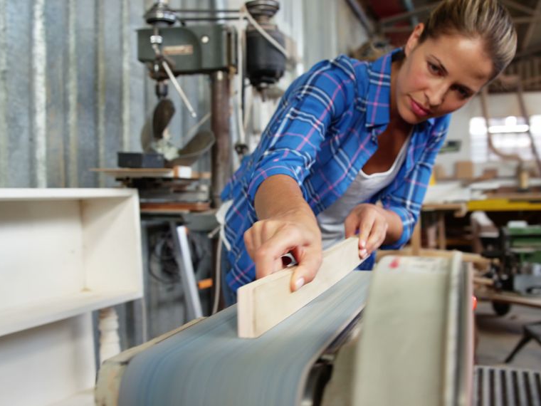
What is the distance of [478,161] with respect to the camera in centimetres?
788

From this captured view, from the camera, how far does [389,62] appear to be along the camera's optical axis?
1.02 m

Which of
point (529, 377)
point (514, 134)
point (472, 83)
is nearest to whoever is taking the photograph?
point (529, 377)

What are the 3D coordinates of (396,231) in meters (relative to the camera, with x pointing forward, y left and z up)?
(1.10, -0.29, -0.07)

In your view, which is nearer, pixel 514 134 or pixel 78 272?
pixel 78 272

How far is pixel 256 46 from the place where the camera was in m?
1.70

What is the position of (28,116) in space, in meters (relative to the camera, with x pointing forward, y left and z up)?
(1.58, 0.75, 0.27)

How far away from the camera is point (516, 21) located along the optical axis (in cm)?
598

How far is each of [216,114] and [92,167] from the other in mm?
495

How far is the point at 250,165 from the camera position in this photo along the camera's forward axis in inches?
36.5

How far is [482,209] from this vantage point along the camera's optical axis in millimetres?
5300

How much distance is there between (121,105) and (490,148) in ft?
23.2

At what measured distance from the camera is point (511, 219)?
5.71m

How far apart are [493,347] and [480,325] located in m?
0.56

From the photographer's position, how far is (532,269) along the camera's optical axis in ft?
9.80

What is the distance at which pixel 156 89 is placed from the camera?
5.56 ft

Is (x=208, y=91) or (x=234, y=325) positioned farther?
(x=208, y=91)

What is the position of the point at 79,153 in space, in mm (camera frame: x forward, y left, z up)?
(1782, 673, 175)

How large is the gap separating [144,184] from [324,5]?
3602 mm

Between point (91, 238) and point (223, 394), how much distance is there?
4.31ft

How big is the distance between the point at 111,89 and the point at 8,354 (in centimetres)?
102

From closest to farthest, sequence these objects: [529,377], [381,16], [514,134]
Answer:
[529,377]
[381,16]
[514,134]

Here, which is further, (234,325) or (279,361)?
(234,325)
